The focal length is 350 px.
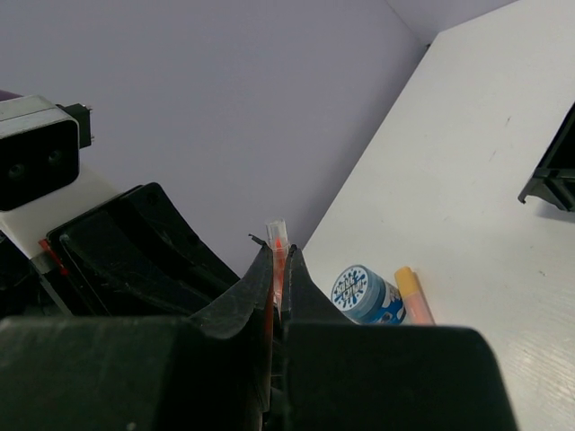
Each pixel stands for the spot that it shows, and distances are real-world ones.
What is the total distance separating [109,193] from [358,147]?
65.1 centimetres

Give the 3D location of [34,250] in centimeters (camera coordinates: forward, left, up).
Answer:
(16.2, 12.1, -1.8)

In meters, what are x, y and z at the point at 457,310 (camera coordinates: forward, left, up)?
(0.377, -0.175, -0.105)

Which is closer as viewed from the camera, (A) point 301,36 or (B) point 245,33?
(B) point 245,33

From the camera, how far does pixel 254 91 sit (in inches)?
26.60

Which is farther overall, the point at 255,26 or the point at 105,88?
the point at 255,26

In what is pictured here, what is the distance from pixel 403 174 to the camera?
58.0 cm

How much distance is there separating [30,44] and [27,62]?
0.090 feet

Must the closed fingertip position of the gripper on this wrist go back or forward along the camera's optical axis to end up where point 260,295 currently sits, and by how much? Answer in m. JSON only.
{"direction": "back", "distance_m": 0.055}

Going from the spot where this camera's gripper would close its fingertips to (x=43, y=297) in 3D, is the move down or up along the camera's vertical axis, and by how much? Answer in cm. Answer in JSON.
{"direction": "down", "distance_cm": 3.3}

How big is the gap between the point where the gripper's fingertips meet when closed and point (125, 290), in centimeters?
7.6

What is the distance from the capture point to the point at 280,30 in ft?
2.233

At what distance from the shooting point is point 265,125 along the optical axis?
0.693m

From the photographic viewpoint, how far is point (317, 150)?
2.444ft

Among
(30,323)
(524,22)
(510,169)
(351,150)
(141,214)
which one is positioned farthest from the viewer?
(351,150)

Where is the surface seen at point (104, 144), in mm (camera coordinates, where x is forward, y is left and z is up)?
(585, 319, 115)

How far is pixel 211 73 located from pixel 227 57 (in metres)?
0.043

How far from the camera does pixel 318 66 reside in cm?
72.1

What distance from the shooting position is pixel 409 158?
59.3 centimetres

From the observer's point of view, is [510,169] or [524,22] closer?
[510,169]

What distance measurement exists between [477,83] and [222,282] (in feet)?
1.810

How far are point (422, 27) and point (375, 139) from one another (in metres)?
0.294

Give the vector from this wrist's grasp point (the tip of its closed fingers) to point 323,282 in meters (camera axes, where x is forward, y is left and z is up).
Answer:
(0.445, -0.054, -0.098)

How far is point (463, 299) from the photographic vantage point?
379 millimetres

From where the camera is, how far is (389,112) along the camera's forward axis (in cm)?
73.2

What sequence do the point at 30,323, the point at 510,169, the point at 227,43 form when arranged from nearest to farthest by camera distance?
the point at 30,323, the point at 510,169, the point at 227,43

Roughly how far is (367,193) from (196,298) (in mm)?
503
